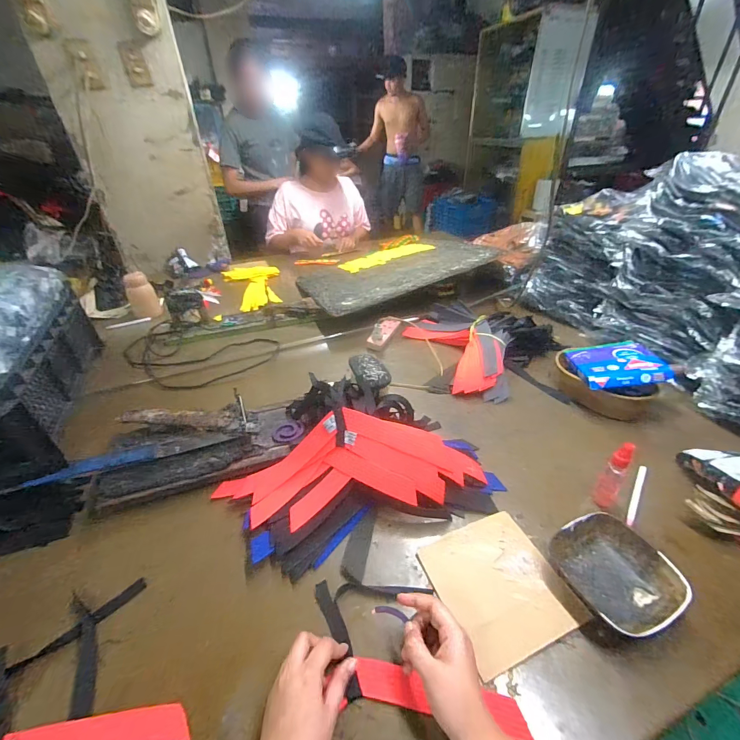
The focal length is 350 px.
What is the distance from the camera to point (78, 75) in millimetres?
1209

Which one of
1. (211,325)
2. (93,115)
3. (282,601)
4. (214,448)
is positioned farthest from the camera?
(93,115)

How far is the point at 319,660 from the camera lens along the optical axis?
0.36 m

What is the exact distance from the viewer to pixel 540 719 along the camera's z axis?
36.8 centimetres

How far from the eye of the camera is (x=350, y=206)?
1.87 meters

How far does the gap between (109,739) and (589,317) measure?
1.19 m

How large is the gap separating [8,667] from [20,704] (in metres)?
0.04

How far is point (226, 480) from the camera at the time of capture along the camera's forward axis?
588mm

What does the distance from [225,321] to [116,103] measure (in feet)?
3.19

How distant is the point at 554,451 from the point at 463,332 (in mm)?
392

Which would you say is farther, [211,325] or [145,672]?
[211,325]

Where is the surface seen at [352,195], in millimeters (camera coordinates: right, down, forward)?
(-91, -926, 1863)

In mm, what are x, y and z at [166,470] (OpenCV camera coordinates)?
(-339, 168, 586)

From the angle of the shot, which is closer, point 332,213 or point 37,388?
point 37,388

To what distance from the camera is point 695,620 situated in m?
0.42

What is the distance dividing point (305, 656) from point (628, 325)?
0.94 meters

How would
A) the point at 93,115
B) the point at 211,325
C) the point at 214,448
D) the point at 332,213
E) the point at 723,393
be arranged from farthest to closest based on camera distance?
the point at 332,213, the point at 93,115, the point at 211,325, the point at 723,393, the point at 214,448

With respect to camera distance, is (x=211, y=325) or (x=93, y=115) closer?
(x=211, y=325)

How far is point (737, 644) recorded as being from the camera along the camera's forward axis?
416 millimetres

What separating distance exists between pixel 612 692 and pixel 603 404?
18.81 inches

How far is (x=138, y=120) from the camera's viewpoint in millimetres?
1334

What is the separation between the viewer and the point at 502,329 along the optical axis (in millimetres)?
864

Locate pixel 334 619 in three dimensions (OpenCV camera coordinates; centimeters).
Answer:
(-4.4, 30.9, 43.6)
